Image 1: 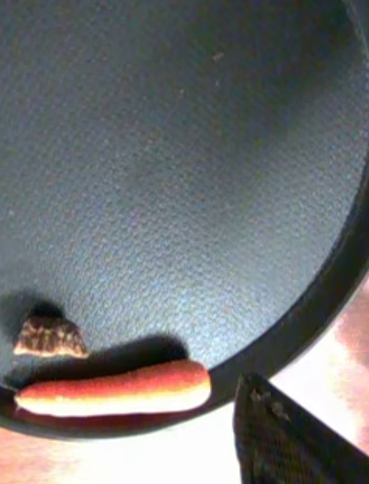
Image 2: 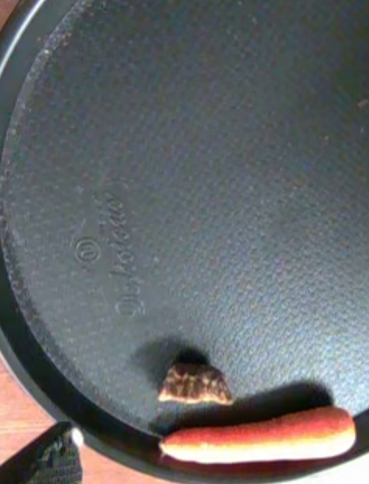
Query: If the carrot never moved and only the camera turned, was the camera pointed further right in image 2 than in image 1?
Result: no
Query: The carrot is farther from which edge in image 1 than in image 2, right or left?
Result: right
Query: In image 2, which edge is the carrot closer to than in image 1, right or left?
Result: right
